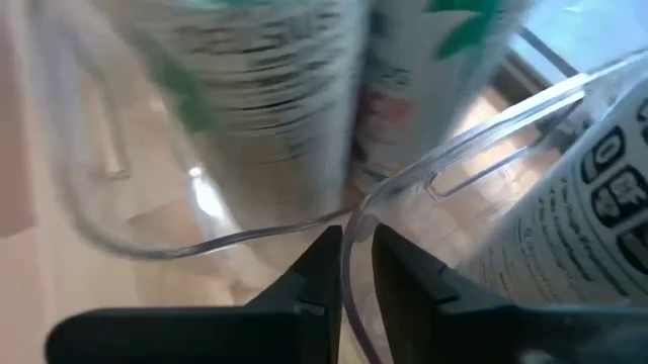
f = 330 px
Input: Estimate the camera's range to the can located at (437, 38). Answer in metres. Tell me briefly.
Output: About 0.102 m.
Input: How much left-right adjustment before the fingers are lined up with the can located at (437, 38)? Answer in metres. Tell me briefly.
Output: For the can located at (437, 38): 0.023 m right.
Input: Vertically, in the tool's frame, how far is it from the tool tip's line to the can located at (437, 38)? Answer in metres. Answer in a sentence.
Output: That's 0.062 m up, gripper frame.
